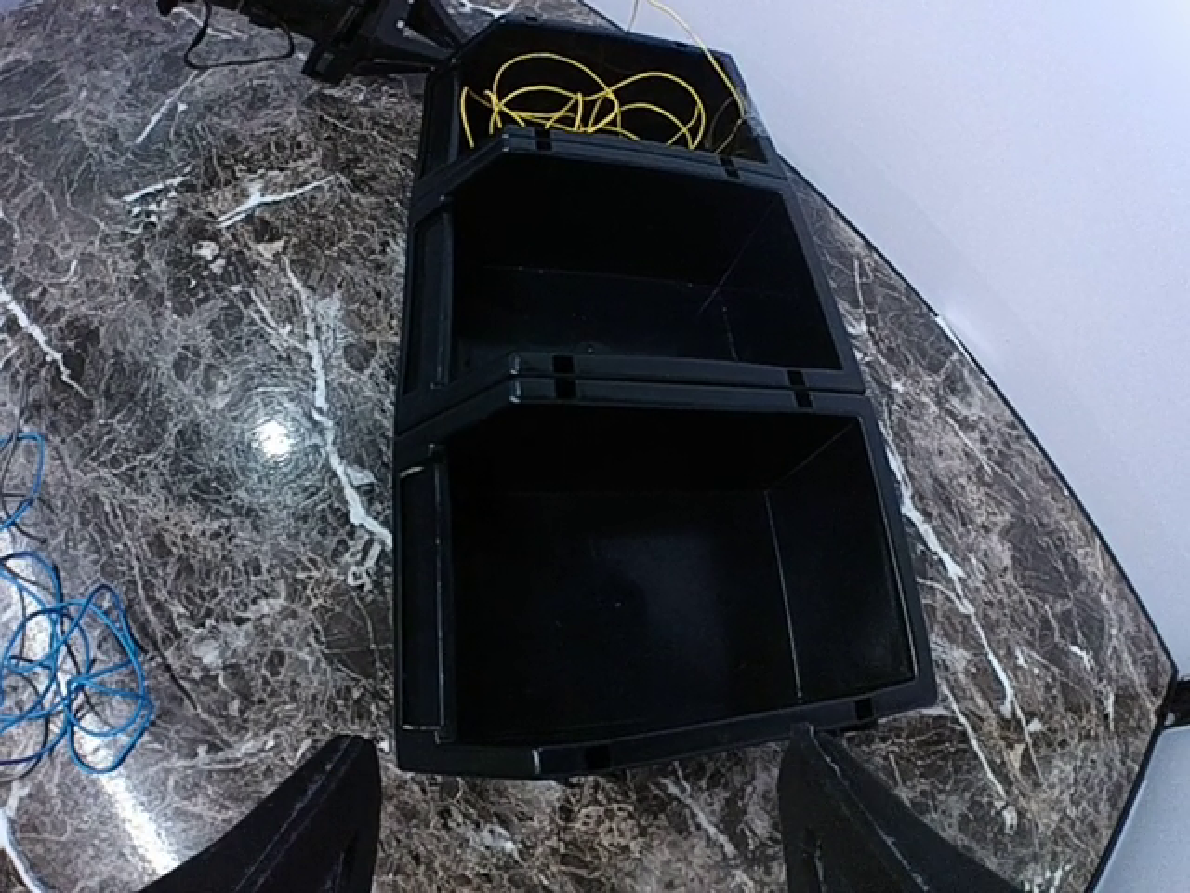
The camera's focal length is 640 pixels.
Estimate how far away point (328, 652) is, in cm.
22.3
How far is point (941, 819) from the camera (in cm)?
24.4
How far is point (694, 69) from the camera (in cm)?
33.1
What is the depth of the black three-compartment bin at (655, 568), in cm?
24.6
